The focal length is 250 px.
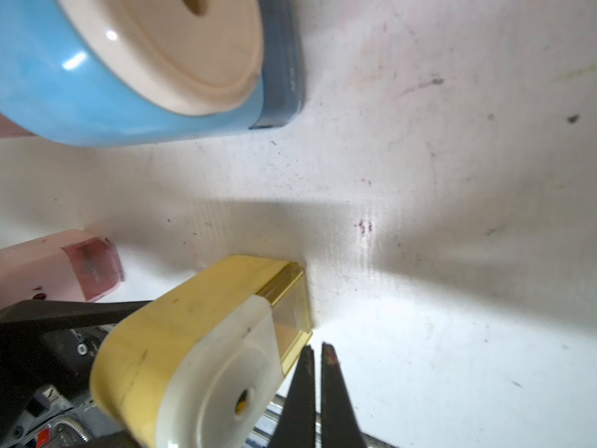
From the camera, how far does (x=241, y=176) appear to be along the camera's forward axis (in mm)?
140

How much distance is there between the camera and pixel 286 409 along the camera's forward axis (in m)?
0.068

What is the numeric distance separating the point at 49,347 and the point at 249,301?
0.447 ft

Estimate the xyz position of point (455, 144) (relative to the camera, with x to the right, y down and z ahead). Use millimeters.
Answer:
(58, -27, 88)

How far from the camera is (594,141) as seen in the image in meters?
0.070

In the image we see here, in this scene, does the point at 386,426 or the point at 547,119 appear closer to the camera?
the point at 547,119

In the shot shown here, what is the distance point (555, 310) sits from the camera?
3.49 inches

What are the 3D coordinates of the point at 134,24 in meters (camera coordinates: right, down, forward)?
(-0.031, -0.035, 0.049)

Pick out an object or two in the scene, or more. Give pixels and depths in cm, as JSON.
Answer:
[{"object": "blue sharpener", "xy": [109, 77], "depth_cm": 5.6}, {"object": "tray", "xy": [290, 303], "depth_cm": 13.1}]

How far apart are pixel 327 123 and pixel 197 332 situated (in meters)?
0.097

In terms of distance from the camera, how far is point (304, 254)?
0.138 m

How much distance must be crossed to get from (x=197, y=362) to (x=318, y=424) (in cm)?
8.0

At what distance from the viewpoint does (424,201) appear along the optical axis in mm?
99

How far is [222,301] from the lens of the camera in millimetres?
119

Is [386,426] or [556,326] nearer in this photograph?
[556,326]

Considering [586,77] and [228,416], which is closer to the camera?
[586,77]

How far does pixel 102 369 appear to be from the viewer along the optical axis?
10.7 cm

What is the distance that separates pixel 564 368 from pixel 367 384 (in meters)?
0.090
